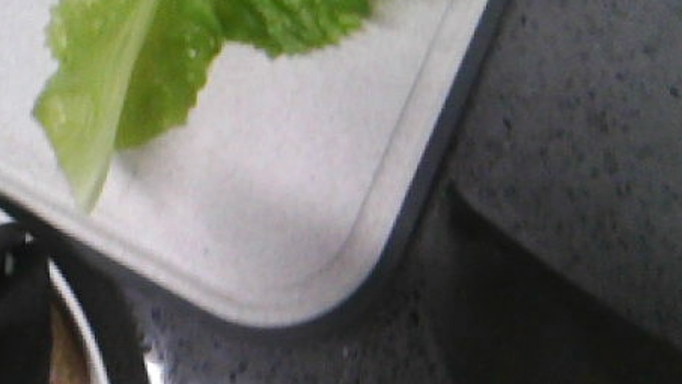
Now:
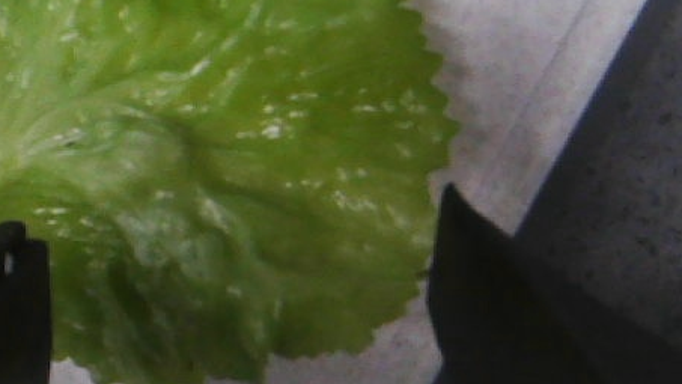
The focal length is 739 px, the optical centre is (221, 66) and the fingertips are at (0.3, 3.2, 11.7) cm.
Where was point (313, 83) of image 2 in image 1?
out of view
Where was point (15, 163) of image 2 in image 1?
out of view
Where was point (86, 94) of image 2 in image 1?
out of view
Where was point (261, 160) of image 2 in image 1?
out of view
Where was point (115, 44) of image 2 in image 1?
out of view
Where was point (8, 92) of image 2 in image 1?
out of view
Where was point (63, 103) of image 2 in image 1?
out of view
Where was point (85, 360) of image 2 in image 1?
[260, 44]
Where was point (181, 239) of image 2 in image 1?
out of view
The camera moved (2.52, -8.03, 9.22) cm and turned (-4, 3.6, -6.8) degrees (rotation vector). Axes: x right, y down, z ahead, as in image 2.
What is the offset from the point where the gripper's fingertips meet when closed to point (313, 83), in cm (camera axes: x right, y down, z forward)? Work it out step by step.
Match in image 1: out of view, so can't triangulate
Estimated depth ≈ 13.1 cm
Right of the camera = (x - centre x) · depth / focal length = (313 - 221) · 13.1 / 739 = 1.6 cm
Down from the camera = (y - centre y) · depth / focal length = (83 - 66) · 13.1 / 739 = 0.3 cm
Offset = (right, down, depth) - fingertips = (1.6, 0.3, 13.1) - (0.3, 3.2, 11.7) = (1.3, -2.9, 1.4) cm
Would closing now pinch that exact spot? no
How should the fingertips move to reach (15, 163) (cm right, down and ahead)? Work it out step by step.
Match in image 1: out of view, so can't triangulate
Estimated depth ≈ 13.5 cm
Right of the camera = (x - centre x) · depth / focal length = (15 - 221) · 13.5 / 739 = -3.8 cm
Down from the camera = (y - centre y) · depth / focal length = (163 - 66) · 13.5 / 739 = 1.8 cm
Offset = (right, down, depth) - fingertips = (-3.8, 1.8, 13.5) - (0.3, 3.2, 11.7) = (-4.1, -1.4, 1.8) cm
Would closing now pinch that exact spot? no
